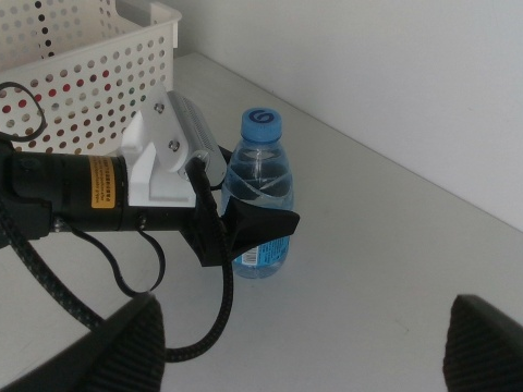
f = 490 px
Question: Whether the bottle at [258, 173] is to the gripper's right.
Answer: No.

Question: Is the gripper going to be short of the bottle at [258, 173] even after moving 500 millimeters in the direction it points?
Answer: No.

